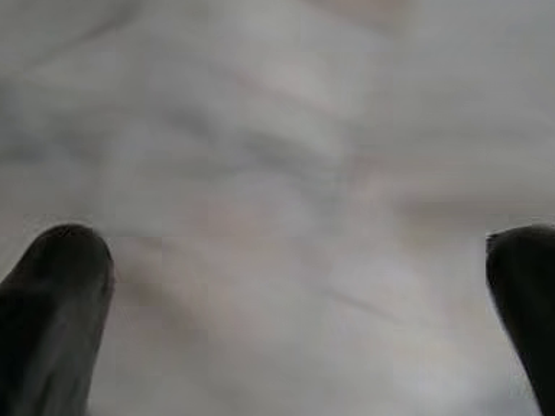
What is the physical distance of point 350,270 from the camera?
643 millimetres

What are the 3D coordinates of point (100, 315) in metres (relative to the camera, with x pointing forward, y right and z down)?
(0.095, -0.030, 0.018)

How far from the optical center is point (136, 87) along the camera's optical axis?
72.4 centimetres

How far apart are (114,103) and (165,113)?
6.8cm

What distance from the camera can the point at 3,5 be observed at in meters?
0.738

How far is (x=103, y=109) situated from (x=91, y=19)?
12.4 cm

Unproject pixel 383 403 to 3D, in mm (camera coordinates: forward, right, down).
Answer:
(600, 105, 197)

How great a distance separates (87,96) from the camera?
2.369 feet

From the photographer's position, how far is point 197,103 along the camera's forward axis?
720 millimetres

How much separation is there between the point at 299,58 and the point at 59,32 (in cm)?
31.5

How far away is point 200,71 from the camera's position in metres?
0.726

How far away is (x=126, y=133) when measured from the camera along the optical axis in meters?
0.716

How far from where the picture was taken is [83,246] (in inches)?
3.64

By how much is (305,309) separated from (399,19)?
377mm

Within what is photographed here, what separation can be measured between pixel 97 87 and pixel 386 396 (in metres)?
0.500

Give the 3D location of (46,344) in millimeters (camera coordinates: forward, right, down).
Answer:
(66, -27, 16)

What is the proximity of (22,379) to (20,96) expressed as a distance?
74.7 centimetres

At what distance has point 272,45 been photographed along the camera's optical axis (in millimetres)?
730
